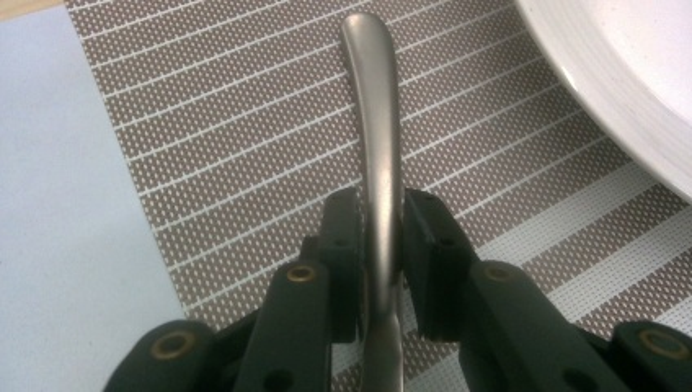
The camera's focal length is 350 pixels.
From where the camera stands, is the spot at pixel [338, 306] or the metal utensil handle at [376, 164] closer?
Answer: I'd say the spot at pixel [338, 306].
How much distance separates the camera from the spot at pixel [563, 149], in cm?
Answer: Close to 12.4 cm.
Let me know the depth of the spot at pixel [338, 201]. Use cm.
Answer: Around 9.0 cm.
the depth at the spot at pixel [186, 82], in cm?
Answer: It's roughly 12.0 cm from the lens.
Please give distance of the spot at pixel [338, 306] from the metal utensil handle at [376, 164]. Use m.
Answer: Straight line: 0.046 m.
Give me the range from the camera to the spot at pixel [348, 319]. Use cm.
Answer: Roughly 7.3 cm from the viewpoint.
